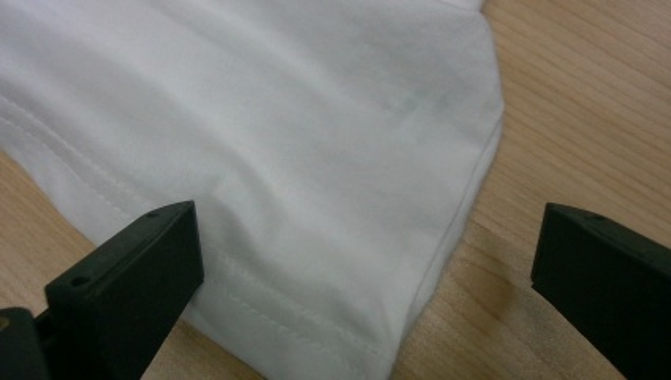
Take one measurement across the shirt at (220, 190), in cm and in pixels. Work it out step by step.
Actual size ≈ 14.1 cm
Opposite edges: (43, 190), (477, 190)
Size in the image = 477 − 43 = 434 px
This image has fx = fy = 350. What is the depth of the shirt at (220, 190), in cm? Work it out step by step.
Depth = focal length × actual size / size in the image = 350 × 14.1 / 434 = 11.4 cm
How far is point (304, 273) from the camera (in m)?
0.086
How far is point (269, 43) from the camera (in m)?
0.127
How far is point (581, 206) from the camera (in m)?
0.115
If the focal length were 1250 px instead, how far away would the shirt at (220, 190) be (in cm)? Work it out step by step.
Depth = focal length × actual size / size in the image = 1250 × 14.1 / 434 = 40.6 cm
